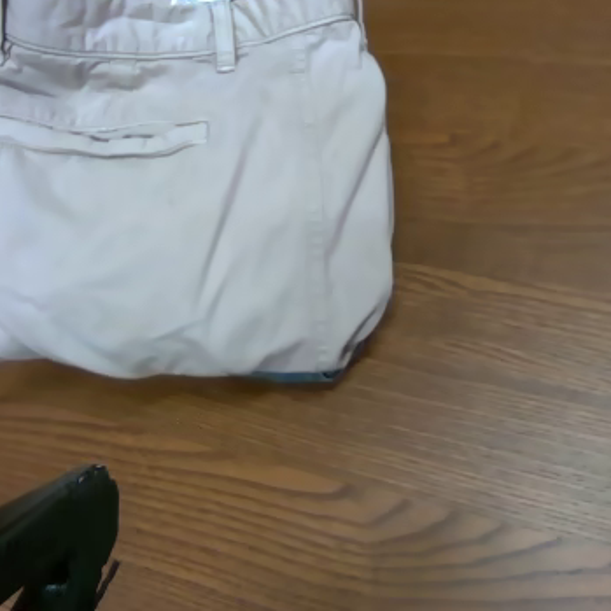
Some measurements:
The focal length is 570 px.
- Is the shorts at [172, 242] left or right of the gripper, and by how much? Use centimetres.
- My estimate is 12.3 cm left.
- Approach-axis distance from fingertips to the shorts, please. Use centimetres.
- Around 23.0 cm forward.
